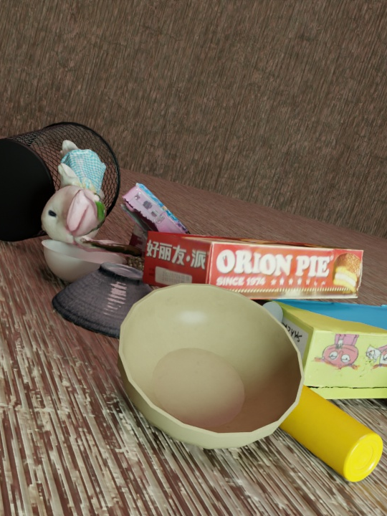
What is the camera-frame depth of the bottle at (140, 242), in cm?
94.7
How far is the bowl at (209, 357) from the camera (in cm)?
53.8
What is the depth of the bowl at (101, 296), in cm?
74.1
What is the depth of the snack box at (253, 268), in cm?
73.6
